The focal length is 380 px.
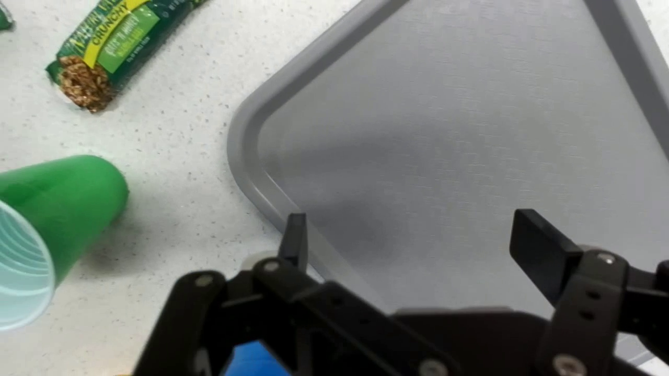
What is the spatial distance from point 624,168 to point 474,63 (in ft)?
0.517

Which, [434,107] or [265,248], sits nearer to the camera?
[434,107]

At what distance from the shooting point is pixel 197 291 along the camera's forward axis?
0.101 metres

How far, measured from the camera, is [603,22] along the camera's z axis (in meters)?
0.274

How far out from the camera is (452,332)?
0.087 m

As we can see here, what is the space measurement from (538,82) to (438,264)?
0.559 feet

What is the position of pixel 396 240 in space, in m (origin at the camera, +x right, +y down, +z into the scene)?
(0.051, 0.050, 0.334)

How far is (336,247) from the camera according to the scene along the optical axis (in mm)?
335

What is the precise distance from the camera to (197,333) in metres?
0.086

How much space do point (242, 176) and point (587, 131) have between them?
0.275 metres

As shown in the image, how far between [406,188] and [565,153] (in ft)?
0.430

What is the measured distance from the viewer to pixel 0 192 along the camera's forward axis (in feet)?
0.661

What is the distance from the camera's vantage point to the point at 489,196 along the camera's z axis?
321 mm

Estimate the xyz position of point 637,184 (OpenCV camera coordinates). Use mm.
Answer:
(251, 1, 320)

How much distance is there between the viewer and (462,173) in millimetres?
314

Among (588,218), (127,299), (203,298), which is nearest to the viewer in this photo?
(203,298)

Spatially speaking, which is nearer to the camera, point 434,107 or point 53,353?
point 434,107

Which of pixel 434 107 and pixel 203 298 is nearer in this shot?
pixel 203 298

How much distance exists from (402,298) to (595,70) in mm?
244

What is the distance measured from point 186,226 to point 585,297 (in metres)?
0.305

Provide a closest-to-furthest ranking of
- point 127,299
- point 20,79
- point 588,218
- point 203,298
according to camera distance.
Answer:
point 203,298
point 20,79
point 588,218
point 127,299

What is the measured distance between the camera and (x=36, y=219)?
20.5 centimetres

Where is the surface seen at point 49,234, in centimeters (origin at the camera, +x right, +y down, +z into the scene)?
(-15.8, 2.8, 20.9)
